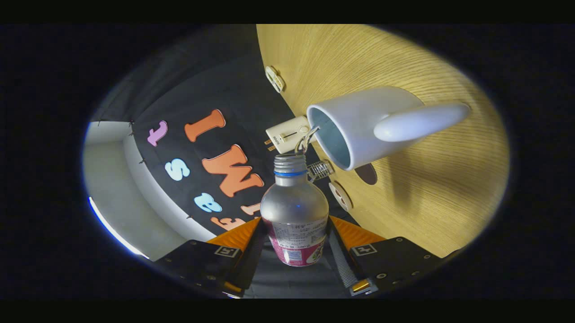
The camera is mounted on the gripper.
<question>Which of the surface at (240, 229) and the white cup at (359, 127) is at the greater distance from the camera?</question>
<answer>the surface at (240, 229)</answer>
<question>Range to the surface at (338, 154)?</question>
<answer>4.8in</answer>
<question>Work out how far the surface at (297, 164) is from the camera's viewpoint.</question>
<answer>4.5in</answer>
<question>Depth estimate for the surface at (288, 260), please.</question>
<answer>4.9in</answer>
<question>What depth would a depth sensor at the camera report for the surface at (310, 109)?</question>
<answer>4.2in</answer>
